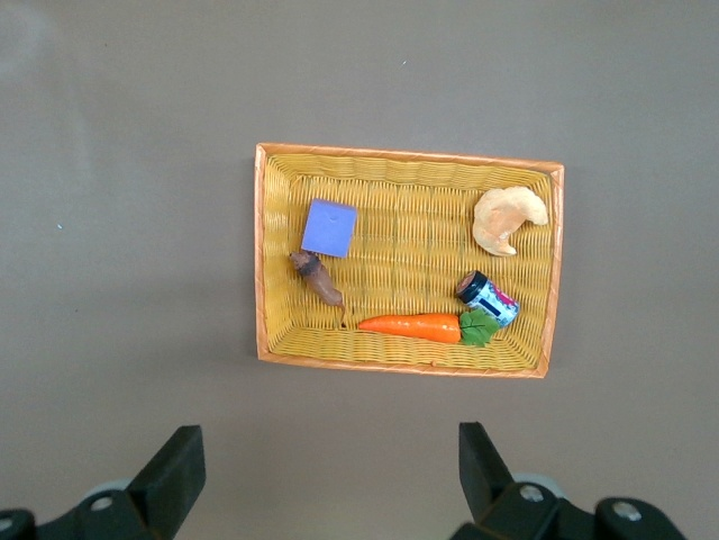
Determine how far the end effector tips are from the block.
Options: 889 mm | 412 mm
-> 412 mm
